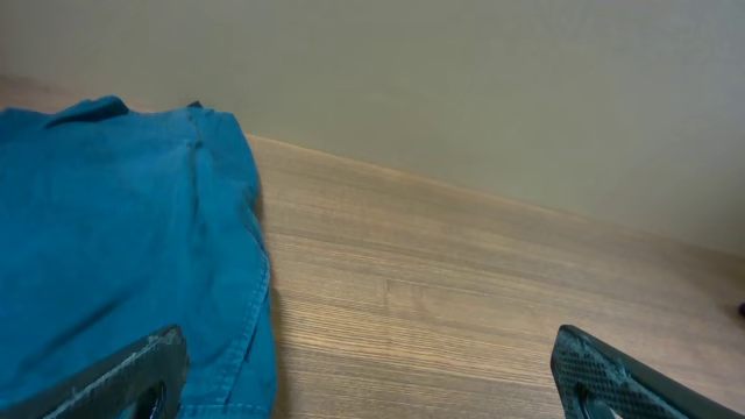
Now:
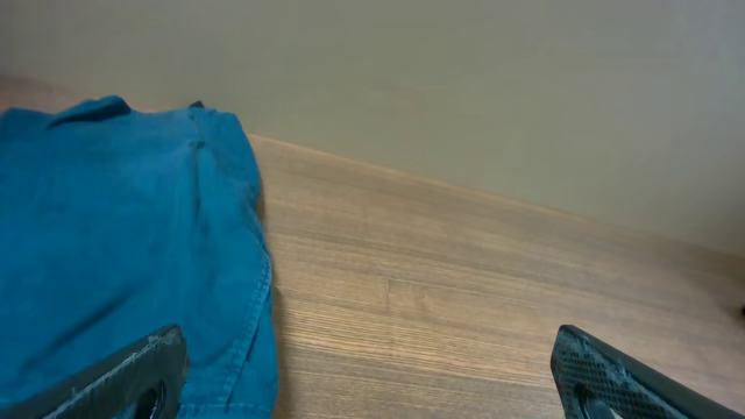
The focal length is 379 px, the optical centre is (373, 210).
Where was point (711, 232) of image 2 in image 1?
[710, 231]
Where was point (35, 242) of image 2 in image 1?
[32, 243]
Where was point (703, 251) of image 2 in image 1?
[701, 251]
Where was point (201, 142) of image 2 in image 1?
[200, 142]
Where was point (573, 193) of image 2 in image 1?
[571, 193]
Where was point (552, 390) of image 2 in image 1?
[550, 389]
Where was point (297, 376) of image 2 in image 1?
[295, 376]
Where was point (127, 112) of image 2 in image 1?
[125, 112]
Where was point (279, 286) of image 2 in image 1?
[277, 287]
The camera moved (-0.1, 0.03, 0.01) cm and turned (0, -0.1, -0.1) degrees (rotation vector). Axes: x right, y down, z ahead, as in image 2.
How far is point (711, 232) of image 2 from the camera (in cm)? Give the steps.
Match in image 1: (710, 231)
Lens distortion: small
Without the rotation = (710, 231) rotated by (0, 0.1, 0.1) degrees = (711, 232)
Parallax in x = 711 - 711 = 0 px, too small to triangulate
Estimated depth ~ 72.2 cm
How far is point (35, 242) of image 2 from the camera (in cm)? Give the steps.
Match in image 1: (32, 243)
Lens distortion: small
Without the rotation = (32, 243) rotated by (0, 0.1, 0.1) degrees = (33, 242)
Parallax in x = 33 - 35 = -2 px, too small to triangulate
Estimated depth ~ 25.0 cm
